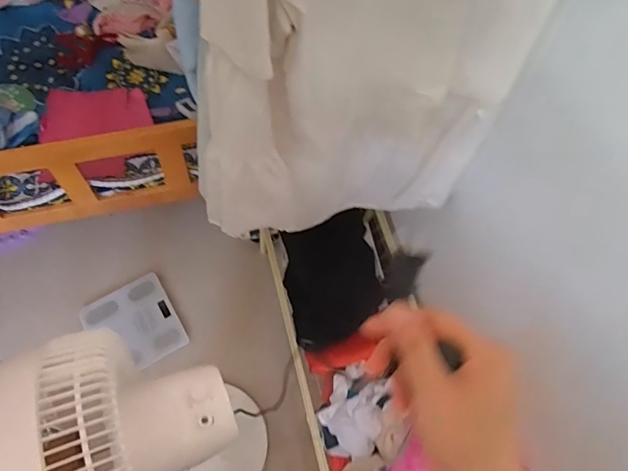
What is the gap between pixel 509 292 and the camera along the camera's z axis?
0.880 m

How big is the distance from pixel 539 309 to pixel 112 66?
1.173 meters

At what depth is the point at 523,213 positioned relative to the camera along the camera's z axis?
87.2 cm

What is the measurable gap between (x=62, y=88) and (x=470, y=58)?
1.039m

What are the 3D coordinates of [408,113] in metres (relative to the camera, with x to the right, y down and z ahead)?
(0.138, -0.184, 0.693)

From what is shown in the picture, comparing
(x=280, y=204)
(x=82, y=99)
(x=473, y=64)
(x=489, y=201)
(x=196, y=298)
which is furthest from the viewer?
(x=196, y=298)

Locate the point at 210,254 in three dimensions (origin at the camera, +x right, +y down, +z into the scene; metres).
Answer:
(-0.331, 0.061, 1.378)

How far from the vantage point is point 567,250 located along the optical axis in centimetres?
81.3

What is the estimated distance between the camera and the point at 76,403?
0.408 meters

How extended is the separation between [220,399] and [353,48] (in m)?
0.446

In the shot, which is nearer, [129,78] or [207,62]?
[207,62]

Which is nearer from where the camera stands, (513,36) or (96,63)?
(513,36)

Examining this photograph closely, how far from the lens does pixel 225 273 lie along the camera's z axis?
1389 millimetres

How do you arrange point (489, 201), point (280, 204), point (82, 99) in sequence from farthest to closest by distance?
point (82, 99)
point (489, 201)
point (280, 204)

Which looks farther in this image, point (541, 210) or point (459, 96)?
point (541, 210)

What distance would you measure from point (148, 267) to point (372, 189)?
31.12 inches

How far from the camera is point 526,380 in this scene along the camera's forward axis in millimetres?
860

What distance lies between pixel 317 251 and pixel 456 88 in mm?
669

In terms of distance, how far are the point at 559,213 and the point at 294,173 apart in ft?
1.550

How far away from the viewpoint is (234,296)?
138.5cm

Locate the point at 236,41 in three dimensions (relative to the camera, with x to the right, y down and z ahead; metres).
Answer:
(-0.084, -0.207, 0.466)

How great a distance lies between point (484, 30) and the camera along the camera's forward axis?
57.4 centimetres

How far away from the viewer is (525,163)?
871 millimetres
